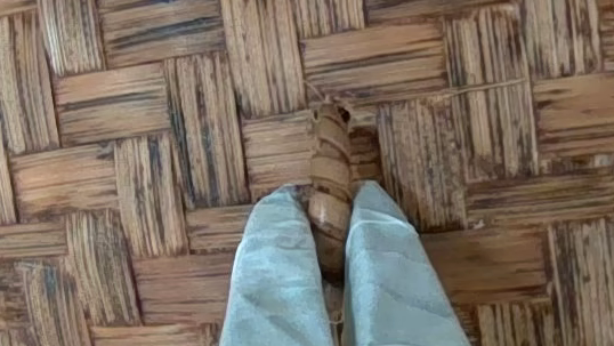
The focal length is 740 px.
In the actual world, the woven knot located at column 331, row 175 is how far from the spot at column 352, row 105 in cm? Answer in JSON.
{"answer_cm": 1.8}

How far from the camera would you say the spot at column 326, row 214 is in cm? Answer in JSON.
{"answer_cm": 14.0}

What's the depth to the woven knot located at column 331, row 175 in cm? Answer in JSON.
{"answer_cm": 14.6}

From the camera, how far is the spot at column 547, row 162 in cm? Answer in JSON.
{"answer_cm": 15.1}

Depth to the spot at column 352, row 105, please. (in cm) Answer in JSON.
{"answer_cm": 15.7}

